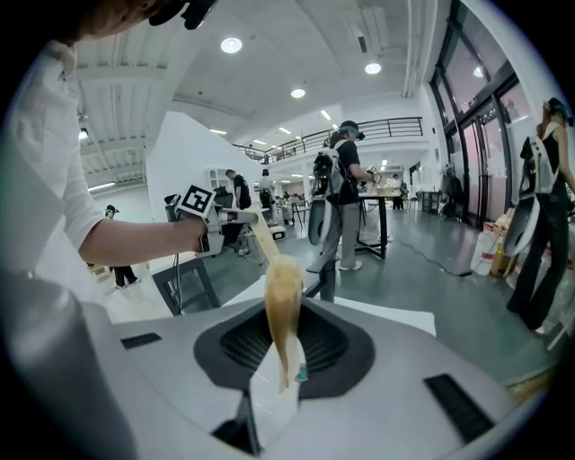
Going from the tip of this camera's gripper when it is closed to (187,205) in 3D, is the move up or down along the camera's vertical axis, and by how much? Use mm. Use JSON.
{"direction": "up", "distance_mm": 108}

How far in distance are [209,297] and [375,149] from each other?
6448mm

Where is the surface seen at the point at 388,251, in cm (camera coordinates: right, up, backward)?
(136.7, -27.9, -161.9)

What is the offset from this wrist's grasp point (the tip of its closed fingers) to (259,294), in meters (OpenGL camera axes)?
(-0.107, -0.186, -0.371)

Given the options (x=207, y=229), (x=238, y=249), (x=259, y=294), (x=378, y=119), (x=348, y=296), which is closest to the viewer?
(x=207, y=229)

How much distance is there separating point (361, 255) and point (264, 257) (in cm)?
135.1

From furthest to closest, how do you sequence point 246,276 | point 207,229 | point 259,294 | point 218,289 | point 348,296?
point 246,276 → point 218,289 → point 348,296 → point 259,294 → point 207,229

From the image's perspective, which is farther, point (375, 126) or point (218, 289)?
point (375, 126)

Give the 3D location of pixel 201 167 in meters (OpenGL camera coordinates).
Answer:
(-2.347, 1.698, -3.067)

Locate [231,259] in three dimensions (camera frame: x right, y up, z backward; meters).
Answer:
(-0.896, -0.437, -1.974)

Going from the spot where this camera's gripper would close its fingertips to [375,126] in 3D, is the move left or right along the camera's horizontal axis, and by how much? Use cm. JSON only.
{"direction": "right", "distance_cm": 337.3}

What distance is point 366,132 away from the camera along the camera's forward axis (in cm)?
430.7

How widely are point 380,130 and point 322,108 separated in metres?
2.83

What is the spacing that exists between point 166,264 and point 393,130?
7022mm

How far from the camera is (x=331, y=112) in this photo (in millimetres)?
5383

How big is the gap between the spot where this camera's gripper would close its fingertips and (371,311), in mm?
393

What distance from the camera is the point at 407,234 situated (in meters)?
2.07

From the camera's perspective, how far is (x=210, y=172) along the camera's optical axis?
3303 millimetres

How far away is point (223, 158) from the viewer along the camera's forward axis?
371.0 centimetres

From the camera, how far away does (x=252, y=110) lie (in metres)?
5.15

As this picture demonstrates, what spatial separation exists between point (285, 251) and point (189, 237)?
1.88 meters

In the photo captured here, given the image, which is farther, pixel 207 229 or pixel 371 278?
pixel 371 278

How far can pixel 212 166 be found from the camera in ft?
11.09

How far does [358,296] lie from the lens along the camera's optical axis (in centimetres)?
98.8

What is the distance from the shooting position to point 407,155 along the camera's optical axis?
4.13 m

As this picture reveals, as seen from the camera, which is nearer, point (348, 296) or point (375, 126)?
point (348, 296)

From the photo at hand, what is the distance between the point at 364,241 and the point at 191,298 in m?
2.36
